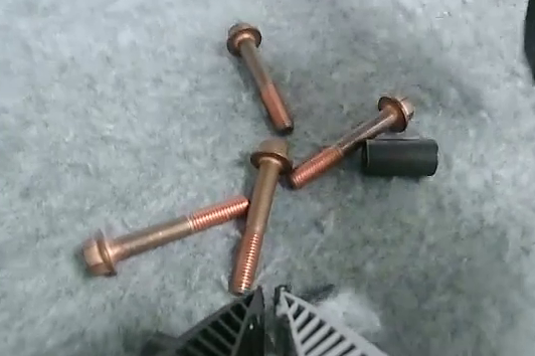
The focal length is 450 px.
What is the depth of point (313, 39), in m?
0.273
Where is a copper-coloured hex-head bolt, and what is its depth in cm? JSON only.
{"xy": [396, 111], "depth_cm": 22.9}
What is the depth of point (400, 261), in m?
0.202
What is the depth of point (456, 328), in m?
0.188
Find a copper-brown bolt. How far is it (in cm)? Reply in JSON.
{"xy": [244, 37], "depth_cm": 25.6}
